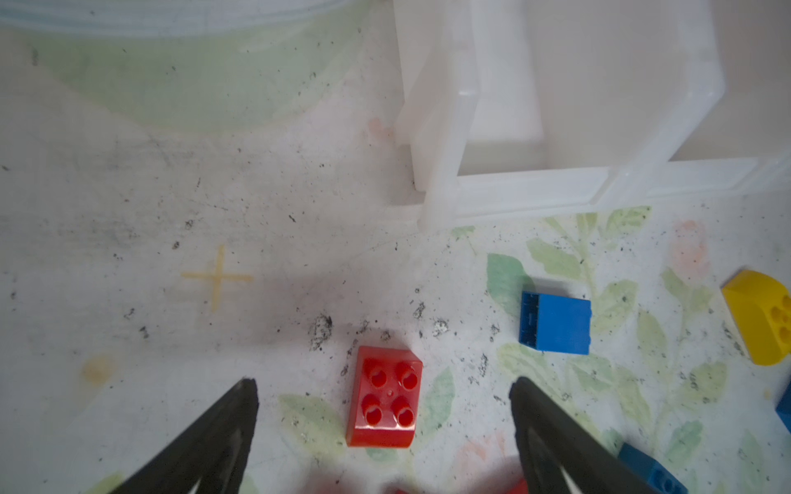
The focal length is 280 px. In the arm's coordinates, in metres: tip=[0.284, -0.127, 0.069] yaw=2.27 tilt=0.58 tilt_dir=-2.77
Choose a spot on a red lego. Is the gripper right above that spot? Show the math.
Red lego: at (383, 414)
Spot straight below the gripper: (370, 357)
Gap right in the picture ≈ 0.006 m
Gap up in the picture ≈ -0.025 m
Picture right, in the arm's axes = (cos(yaw), sin(yaw)) = (cos(2.27), sin(2.27)) = (-0.644, 0.765)
Picture up, in the arm's axes = (-sin(yaw), cos(yaw)) = (-0.765, -0.644)
Move = gap right × picture right + gap up × picture up = 0.006 × (-0.644, 0.765) + (-0.025) × (-0.765, -0.644) = (0.015, 0.021) m
Target = tip + move = (0.284, -0.127) + (0.015, 0.021) = (0.299, -0.106) m
Distance to move = √(0.015² + 0.021²) = 0.026 m
Lined up (within 0.02 m)? 0.026 ≥ 0.02, so no
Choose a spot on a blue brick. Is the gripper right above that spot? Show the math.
Blue brick: at (556, 318)
Spot straight below the gripper: (370, 357)
Gap right in the picture ≈ 0.112 m
Gap up in the picture ≈ 0.012 m
Picture right, in the arm's axes = (cos(yaw), sin(yaw)) = (cos(2.27), sin(2.27)) = (-0.644, 0.765)
Picture up, in the arm's axes = (-sin(yaw), cos(yaw)) = (-0.765, -0.644)
Move = gap right × picture right + gap up × picture up = 0.112 × (-0.644, 0.765) + 0.012 × (-0.765, -0.644) = (-0.081, 0.078) m
Target = tip + move = (0.284, -0.127) + (-0.081, 0.078) = (0.203, -0.049) m
Distance to move = √((-0.081)² + 0.078²) = 0.112 m
Lined up (within 0.02 m)? 0.112 ≥ 0.02, so no
